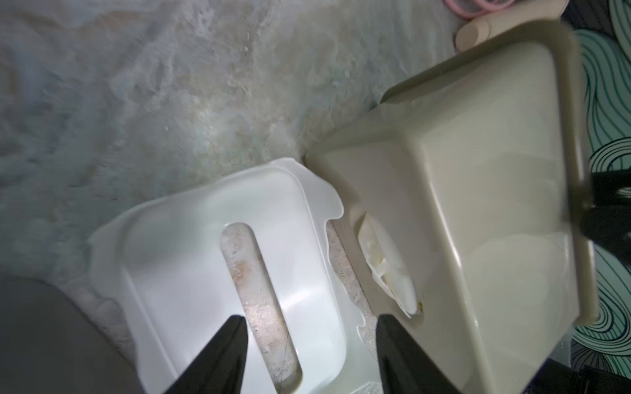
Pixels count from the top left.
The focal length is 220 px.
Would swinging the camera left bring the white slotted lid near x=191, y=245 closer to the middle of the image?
yes

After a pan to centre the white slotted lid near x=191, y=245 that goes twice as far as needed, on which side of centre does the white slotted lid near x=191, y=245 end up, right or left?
right

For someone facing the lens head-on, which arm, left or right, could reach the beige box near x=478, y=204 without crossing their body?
left

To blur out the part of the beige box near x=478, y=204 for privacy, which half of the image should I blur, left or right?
right

